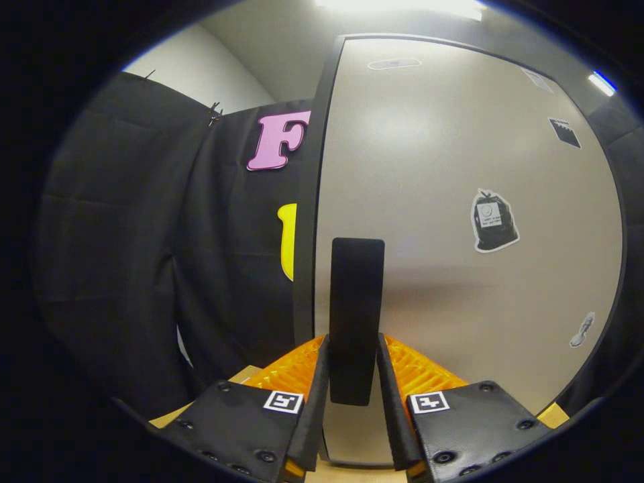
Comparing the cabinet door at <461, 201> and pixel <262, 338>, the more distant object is pixel <262, 338>.
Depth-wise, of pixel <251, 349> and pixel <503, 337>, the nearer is pixel <503, 337>.
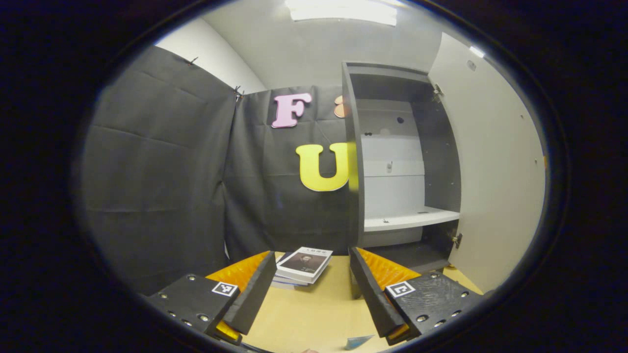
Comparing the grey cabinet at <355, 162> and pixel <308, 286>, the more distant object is pixel <308, 286>.
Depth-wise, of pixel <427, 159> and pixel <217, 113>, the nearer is pixel <427, 159>.
